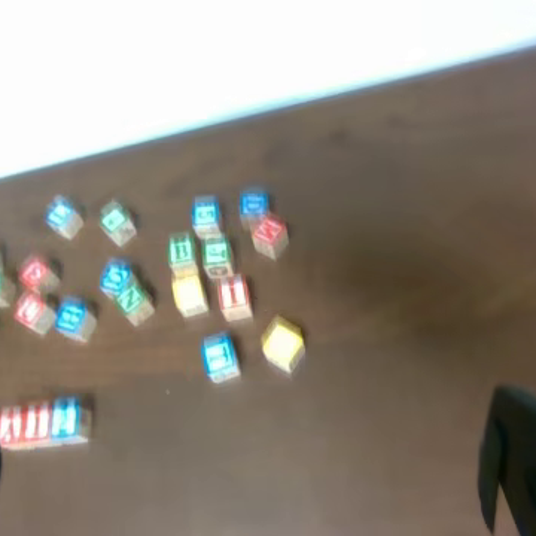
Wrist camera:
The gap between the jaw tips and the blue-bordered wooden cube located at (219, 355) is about 39 centimeters.
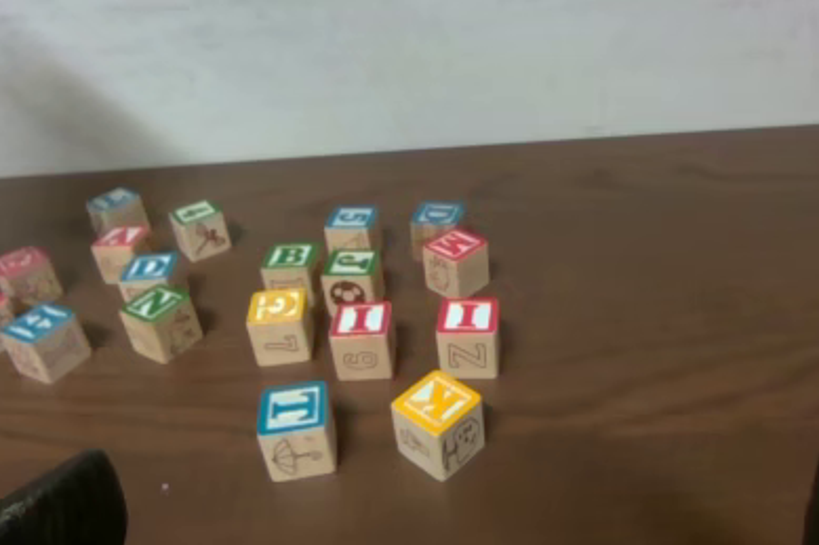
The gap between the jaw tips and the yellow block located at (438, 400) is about 21 centimeters.
